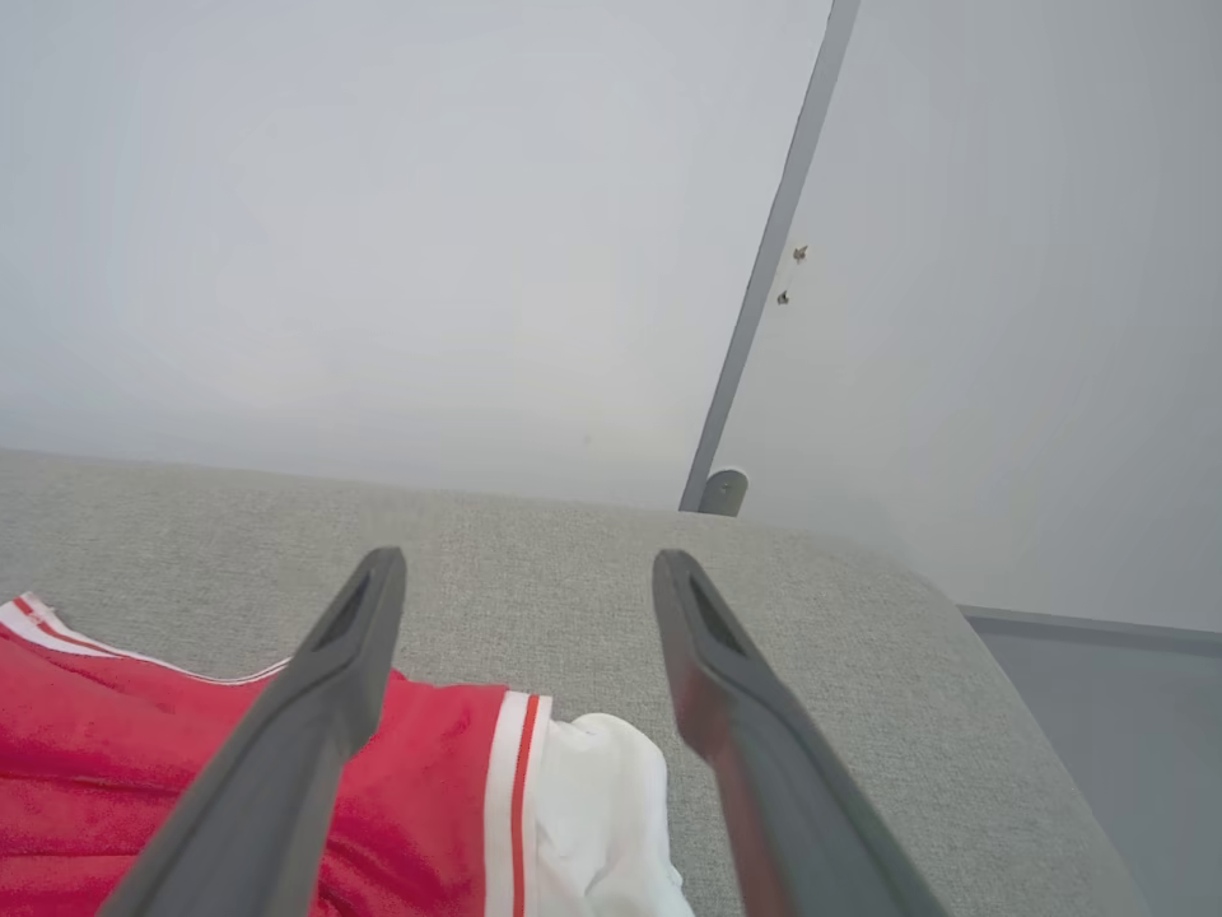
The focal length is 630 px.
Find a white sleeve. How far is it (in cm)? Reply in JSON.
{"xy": [603, 874], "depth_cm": 19.6}
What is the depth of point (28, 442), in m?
0.575
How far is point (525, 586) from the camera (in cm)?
33.5
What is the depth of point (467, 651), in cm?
29.2
